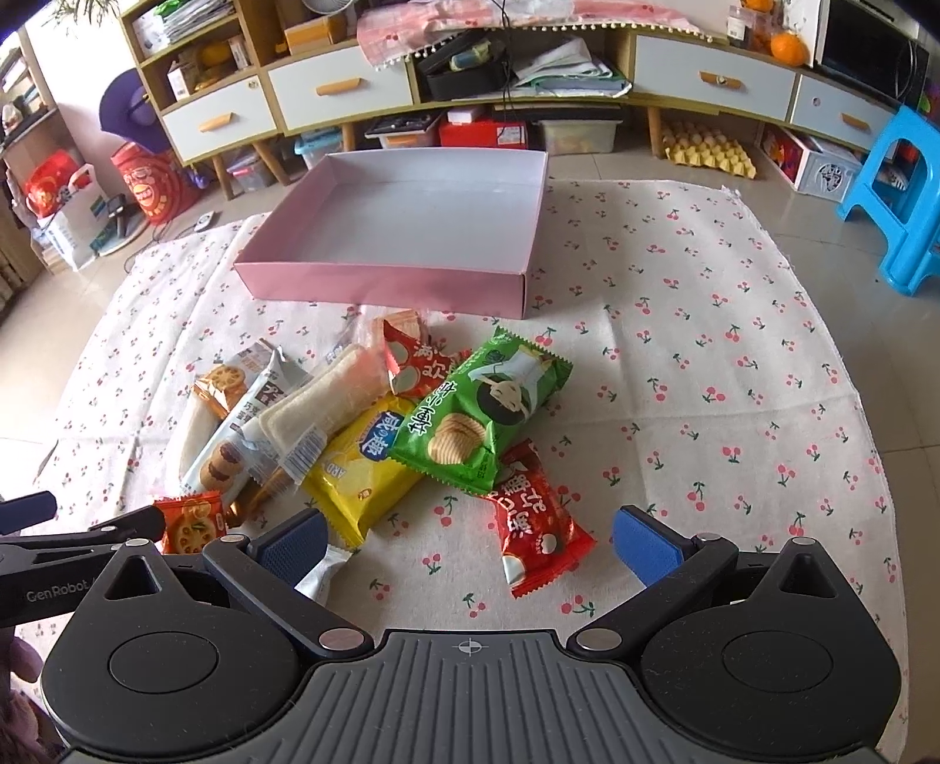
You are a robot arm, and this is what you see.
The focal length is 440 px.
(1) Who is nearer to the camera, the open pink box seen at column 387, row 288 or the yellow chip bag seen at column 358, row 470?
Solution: Going with the yellow chip bag.
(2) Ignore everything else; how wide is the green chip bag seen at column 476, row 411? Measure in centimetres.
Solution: Best guess: 4.7 cm.
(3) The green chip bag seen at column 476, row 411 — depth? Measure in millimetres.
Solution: Estimated at 224 mm.
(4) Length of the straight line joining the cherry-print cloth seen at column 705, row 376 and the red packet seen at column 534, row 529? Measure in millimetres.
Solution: It comes to 169 mm.
